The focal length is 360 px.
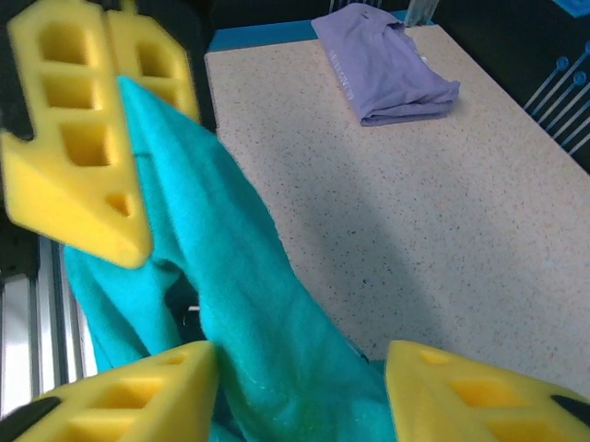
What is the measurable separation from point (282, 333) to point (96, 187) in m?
0.057

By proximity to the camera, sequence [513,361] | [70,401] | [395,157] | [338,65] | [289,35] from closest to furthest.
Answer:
[70,401] < [513,361] < [395,157] < [338,65] < [289,35]

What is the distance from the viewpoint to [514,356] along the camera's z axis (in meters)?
0.383

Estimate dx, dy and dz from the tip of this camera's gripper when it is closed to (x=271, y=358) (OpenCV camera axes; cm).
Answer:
(-0.7, -0.2, -0.5)

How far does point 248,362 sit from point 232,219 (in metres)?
0.035

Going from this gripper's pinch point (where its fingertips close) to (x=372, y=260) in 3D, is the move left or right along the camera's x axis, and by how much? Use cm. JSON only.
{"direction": "right", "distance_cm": 8.9}

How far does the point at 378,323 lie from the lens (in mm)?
385

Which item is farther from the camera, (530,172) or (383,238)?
(530,172)

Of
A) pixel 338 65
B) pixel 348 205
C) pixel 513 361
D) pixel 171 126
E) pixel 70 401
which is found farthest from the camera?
pixel 338 65

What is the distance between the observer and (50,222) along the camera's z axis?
87mm

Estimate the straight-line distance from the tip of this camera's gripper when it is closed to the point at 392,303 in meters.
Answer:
0.328

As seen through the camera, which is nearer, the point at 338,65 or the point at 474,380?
the point at 474,380

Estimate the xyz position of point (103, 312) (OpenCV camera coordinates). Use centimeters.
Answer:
(-5.8, 2.7, 10.9)

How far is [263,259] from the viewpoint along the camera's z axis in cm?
9.2

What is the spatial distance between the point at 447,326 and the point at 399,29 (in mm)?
511

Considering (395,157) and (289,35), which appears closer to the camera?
(395,157)

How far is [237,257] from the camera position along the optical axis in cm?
8.8

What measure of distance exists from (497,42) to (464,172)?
0.300 metres

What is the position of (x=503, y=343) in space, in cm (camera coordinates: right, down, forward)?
(22.6, 13.0, 38.9)

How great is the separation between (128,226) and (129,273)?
0.018m

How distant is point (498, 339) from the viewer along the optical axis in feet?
1.283

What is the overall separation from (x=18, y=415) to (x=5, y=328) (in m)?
0.368

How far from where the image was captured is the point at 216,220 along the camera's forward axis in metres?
0.087

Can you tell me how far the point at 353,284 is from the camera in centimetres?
40.6

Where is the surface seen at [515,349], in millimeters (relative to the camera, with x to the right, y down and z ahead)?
(238, 135, 387)

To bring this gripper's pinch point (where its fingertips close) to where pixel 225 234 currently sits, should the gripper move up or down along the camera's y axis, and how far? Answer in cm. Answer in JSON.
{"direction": "up", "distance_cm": 3.2}

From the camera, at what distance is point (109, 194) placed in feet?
0.277
